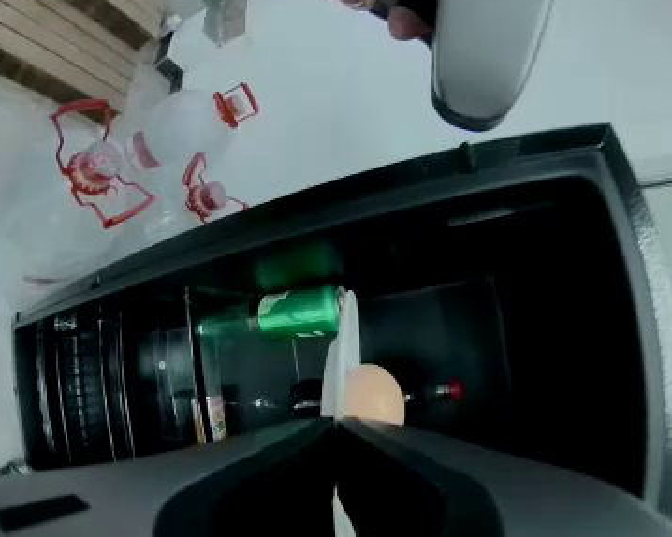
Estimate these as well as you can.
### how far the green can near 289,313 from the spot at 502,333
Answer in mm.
About 297 millimetres

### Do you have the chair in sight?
No

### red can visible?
No

